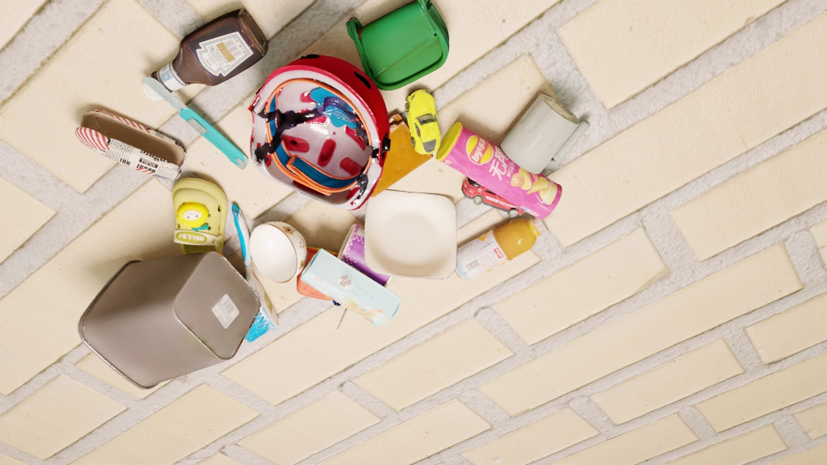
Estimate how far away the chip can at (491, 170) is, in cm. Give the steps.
Edges: (443, 137), (554, 207)
True span across the view: about 21.9 cm
Apparent span = sqrt((554 - 443)^2 + (207 - 137)^2) = 131 px
Focal length: about 590 px
Depth = focal length * true span / apparent span = 590 * 21.9 / 131 = 98.6 cm
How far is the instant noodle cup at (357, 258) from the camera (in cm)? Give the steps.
Edges: (341, 246), (390, 277)
True span across the view: about 10.6 cm
Apparent span = sqrt((390 - 341)^2 + (277 - 246)^2) = 58 px
Depth = focal length * true span / apparent span = 590 * 10.6 / 58 = 107.8 cm
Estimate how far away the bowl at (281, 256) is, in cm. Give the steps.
Edges: (278, 221), (278, 283)
True span across the view: about 11.2 cm
Apparent span = 283 - 221 = 62 px
Depth = focal length * true span / apparent span = 590 * 11.2 / 62 = 106.6 cm
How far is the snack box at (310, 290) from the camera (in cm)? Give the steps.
Edges: (308, 246), (315, 298)
True span across the view: about 9.9 cm
Apparent span = sqrt((315 - 308)^2 + (298 - 246)^2) = 52 px
Depth = focal length * true span / apparent span = 590 * 9.9 / 52 = 112.3 cm
